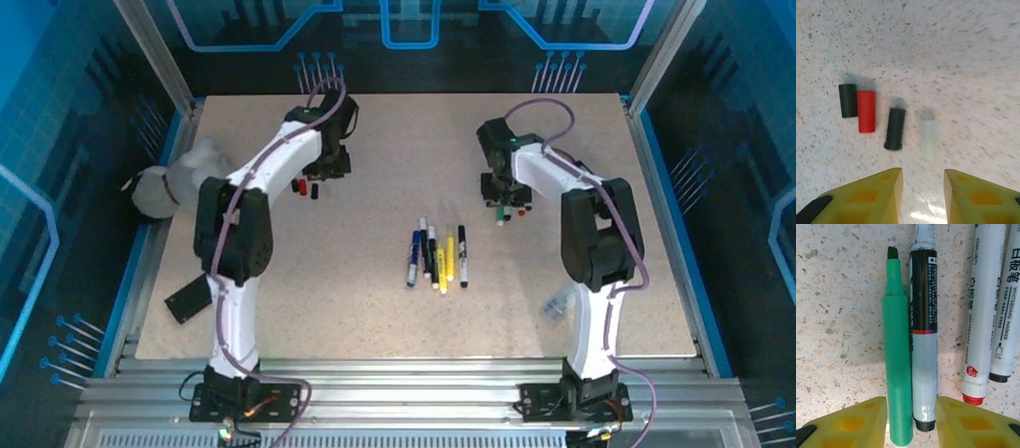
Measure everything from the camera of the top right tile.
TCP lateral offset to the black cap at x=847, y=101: 6.9 cm left
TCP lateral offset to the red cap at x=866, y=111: 5.0 cm left
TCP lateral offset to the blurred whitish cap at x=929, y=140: 0.6 cm right
